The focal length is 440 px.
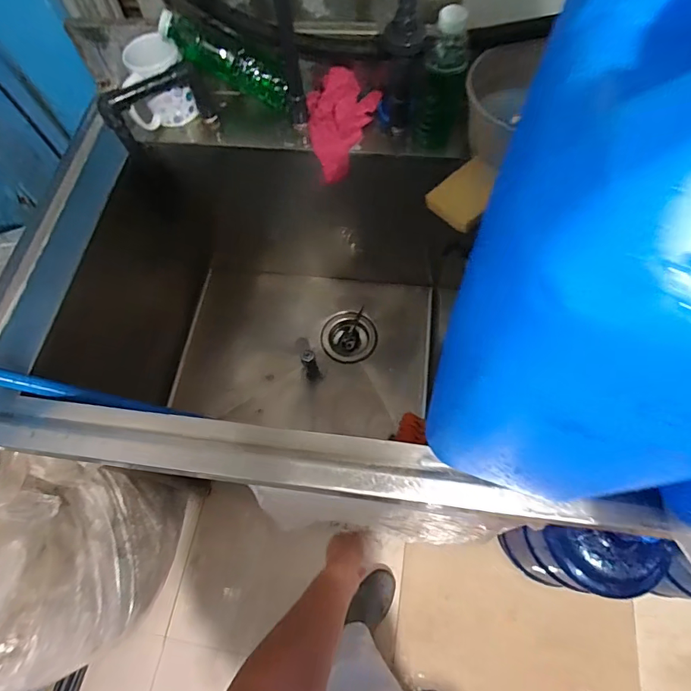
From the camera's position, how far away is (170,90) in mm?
650

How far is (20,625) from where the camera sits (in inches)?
24.92

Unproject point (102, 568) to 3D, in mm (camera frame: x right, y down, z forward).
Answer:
(-440, 405, 790)

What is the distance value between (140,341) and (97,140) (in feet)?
1.08

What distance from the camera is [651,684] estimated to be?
43.36 inches

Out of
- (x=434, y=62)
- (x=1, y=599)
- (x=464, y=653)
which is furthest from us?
(x=464, y=653)

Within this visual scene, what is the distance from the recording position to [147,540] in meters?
0.92

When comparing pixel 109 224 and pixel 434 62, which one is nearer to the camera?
pixel 434 62

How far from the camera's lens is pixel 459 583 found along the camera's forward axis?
45.77 inches

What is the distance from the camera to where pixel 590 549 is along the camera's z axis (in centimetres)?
85.9

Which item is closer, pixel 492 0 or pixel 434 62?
pixel 434 62

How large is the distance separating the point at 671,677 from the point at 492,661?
43.7 cm

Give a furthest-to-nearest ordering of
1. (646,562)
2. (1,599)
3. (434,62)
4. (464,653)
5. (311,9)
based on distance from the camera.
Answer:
(464,653) > (646,562) > (311,9) > (1,599) > (434,62)

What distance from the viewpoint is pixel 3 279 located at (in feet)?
1.95

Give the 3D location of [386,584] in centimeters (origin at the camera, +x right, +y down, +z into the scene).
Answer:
(10.5, 61.8, 112.8)

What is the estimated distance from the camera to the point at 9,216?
2.604 feet

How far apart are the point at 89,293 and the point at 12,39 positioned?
0.50 metres

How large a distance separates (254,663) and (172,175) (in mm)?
736

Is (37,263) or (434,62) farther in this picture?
(37,263)

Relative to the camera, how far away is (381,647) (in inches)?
44.37

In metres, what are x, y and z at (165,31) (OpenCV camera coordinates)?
(-0.252, -0.439, 0.611)

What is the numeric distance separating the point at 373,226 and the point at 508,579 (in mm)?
977

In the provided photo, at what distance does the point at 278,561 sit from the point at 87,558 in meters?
1.05
